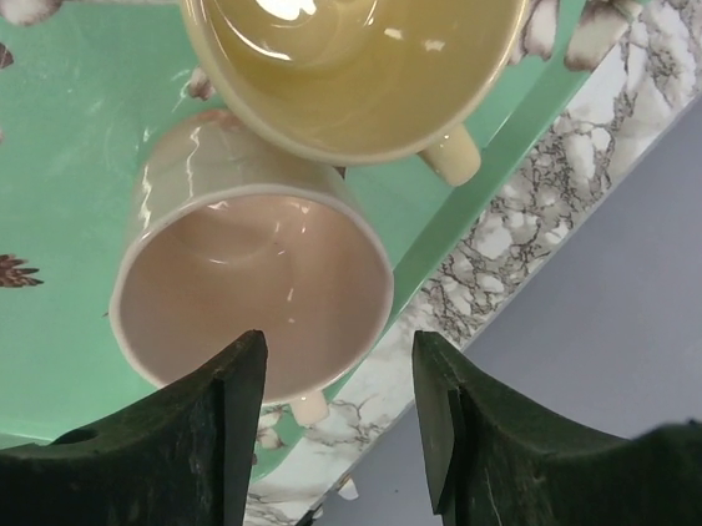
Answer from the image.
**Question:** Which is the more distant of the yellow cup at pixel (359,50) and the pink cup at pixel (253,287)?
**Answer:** The pink cup is deeper.

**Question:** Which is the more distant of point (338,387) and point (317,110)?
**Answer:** Point (338,387) is deeper.

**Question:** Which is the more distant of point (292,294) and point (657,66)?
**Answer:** Point (657,66) is deeper.

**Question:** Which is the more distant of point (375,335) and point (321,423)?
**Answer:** Point (321,423) is deeper.

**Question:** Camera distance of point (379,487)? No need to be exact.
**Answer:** About 39cm from the camera.

